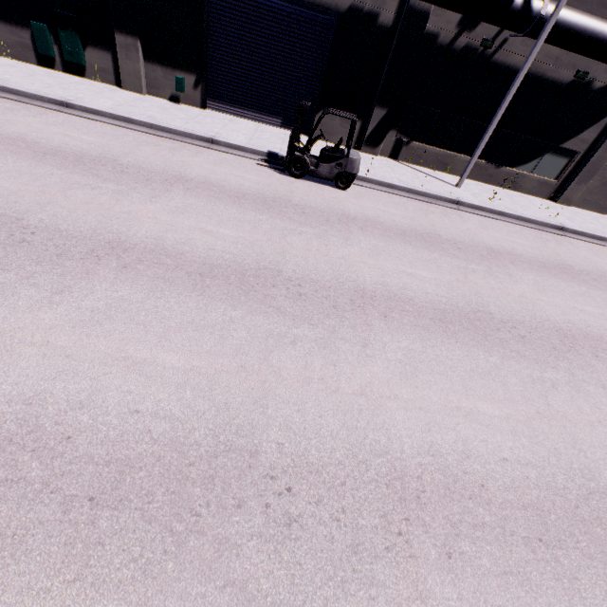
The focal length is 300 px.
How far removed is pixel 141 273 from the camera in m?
5.43

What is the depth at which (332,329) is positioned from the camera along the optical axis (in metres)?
5.48

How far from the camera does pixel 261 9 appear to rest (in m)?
12.0

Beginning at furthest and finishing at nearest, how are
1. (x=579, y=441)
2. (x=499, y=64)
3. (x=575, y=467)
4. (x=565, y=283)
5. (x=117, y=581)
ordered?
(x=499, y=64), (x=565, y=283), (x=579, y=441), (x=575, y=467), (x=117, y=581)

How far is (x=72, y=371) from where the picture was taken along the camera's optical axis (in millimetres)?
3836

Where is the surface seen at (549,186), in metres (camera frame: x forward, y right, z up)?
(15.91, 12.91, 6.14)

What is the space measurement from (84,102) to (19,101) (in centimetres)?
191

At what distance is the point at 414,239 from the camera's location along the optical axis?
9242mm

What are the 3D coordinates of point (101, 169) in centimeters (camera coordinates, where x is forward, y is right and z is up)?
(800, -534, 354)

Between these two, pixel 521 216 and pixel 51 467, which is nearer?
pixel 51 467

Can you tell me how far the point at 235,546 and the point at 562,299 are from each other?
32.8 ft

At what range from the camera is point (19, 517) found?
2738 millimetres

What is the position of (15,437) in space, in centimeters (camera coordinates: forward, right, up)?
(318, -301, -141)

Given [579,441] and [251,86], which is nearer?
[579,441]

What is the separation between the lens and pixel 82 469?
10.2 ft

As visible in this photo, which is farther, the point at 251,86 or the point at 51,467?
the point at 251,86

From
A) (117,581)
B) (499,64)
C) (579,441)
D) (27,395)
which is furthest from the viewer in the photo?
(499,64)

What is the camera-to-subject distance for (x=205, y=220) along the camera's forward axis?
23.9 feet

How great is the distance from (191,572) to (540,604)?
3553mm

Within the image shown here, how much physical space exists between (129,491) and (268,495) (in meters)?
1.41

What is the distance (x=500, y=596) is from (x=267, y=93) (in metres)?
16.8

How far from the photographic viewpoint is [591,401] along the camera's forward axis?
562 cm

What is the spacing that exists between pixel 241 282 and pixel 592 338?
8389 millimetres
